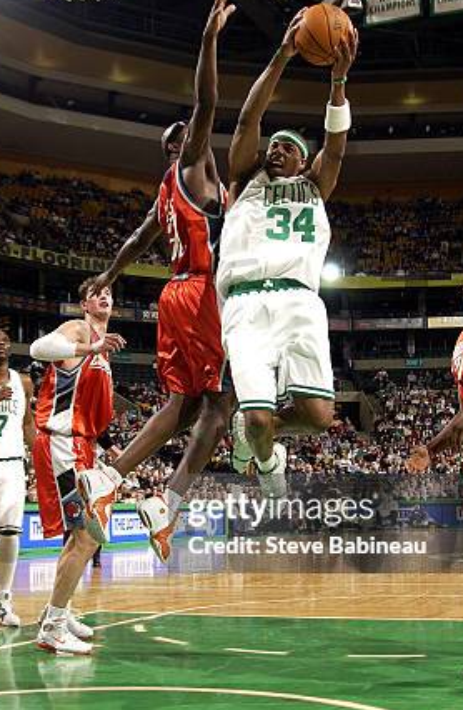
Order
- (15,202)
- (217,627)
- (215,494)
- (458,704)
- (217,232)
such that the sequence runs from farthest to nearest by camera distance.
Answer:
(15,202) > (215,494) > (217,627) > (217,232) > (458,704)

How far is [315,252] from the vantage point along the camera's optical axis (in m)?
5.11

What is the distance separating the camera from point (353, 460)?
28.7m

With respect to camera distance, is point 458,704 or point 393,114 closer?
point 458,704

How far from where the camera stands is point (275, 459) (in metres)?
5.16

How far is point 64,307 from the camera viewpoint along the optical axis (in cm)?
3241

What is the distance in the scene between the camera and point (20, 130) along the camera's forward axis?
3163 cm

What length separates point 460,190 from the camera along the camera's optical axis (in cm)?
3823

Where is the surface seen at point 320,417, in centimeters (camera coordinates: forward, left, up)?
(503, -45, -32)

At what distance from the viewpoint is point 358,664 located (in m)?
5.99

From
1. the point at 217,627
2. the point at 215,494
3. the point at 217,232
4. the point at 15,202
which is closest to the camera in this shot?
the point at 217,232

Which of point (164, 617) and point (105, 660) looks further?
point (164, 617)

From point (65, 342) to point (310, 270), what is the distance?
1855mm

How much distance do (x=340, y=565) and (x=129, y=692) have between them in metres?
12.0

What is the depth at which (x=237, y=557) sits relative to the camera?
17.8m

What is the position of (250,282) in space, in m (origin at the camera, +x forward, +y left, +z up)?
(5.04, -0.10, 0.37)

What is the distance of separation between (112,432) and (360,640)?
793 inches

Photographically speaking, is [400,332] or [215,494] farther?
[400,332]

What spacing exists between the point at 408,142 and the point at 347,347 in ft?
25.8

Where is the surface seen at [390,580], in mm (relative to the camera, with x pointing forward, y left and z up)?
(13202, -2131, -3024)

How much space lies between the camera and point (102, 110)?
1266 inches

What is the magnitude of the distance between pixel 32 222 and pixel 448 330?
15.6m

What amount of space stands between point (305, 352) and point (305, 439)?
2429 cm
